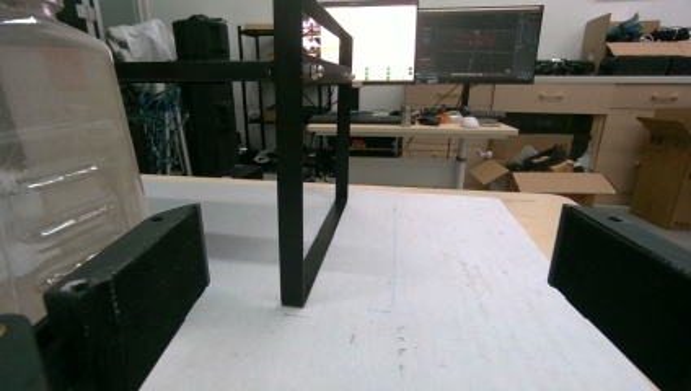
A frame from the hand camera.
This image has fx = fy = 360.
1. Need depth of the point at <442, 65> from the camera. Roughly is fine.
Approximately 64 in.
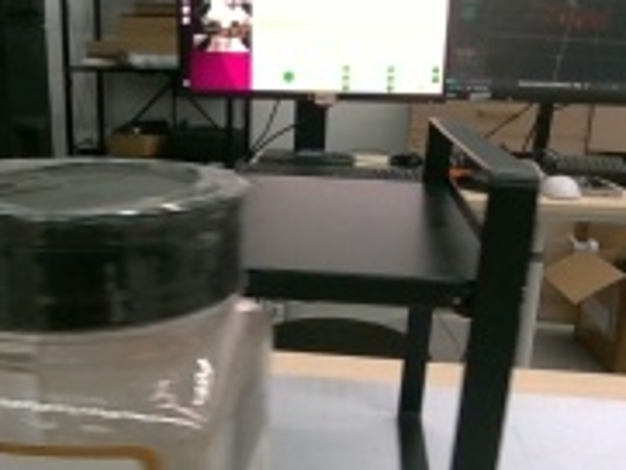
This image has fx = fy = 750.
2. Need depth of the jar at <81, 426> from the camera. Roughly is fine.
Approximately 5 in.
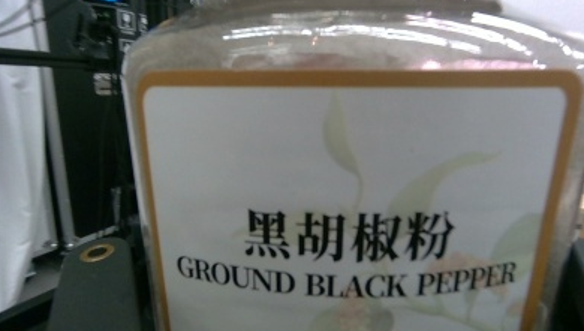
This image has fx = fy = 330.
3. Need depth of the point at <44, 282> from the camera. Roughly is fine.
Approximately 63 in.
